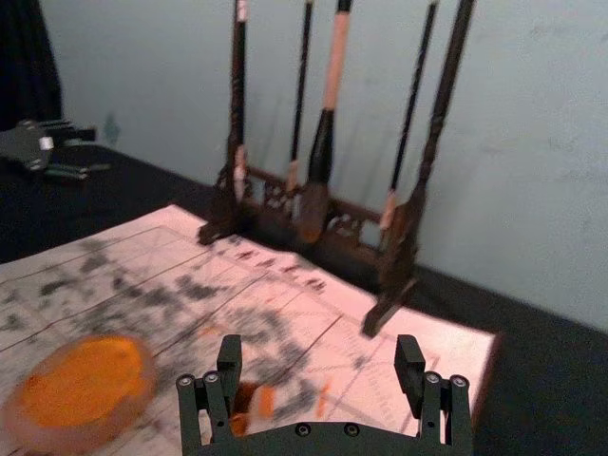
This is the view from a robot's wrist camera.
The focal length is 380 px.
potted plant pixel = no potted plant visible
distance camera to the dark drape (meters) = 0.839
